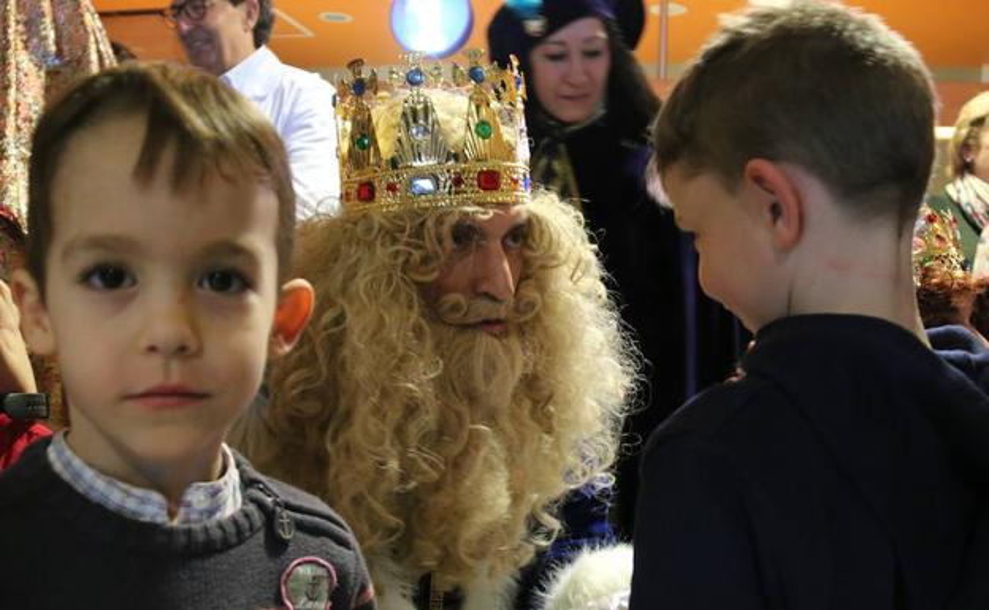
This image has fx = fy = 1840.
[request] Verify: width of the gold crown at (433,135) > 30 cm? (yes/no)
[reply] no
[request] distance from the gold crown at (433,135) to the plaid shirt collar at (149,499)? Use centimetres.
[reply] I'd say 65.3 cm.
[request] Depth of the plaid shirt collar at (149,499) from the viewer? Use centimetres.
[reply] Approximately 117.4 cm.
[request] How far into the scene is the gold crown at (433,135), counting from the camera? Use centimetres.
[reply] About 173.8 cm from the camera.
